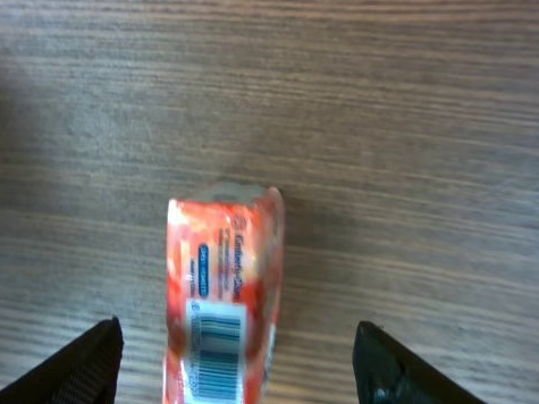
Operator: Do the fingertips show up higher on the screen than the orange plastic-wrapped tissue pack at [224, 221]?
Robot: No.
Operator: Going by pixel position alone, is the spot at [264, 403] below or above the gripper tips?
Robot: The spot at [264, 403] appears below the gripper tips in the photo.
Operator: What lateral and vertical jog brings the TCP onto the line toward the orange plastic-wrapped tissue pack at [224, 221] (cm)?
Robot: Just 0.3 cm to the left and 3.2 cm up.
